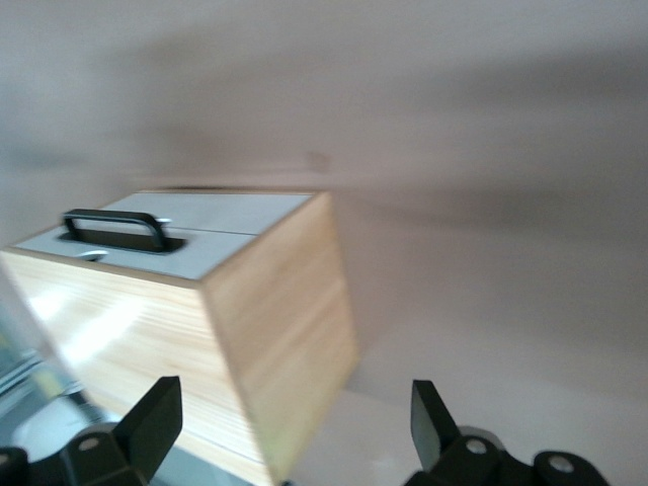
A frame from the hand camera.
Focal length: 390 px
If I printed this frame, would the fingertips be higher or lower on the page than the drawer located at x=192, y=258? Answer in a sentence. In the frame, the fingertips appear lower than the drawer located at x=192, y=258.
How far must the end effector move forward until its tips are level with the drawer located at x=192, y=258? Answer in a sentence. The forward offset of the drawer located at x=192, y=258 from the gripper's fingertips along the tool axis is 17.5 cm.
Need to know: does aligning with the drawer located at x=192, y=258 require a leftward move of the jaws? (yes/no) Yes.
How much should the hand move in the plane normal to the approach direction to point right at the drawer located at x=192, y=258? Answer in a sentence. Aligning the claw with the drawer located at x=192, y=258 in the gripper's frame takes 10.1 cm to the left and 2.8 cm up.
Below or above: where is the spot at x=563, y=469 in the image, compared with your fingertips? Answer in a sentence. In the image, the spot at x=563, y=469 is below the fingertips.
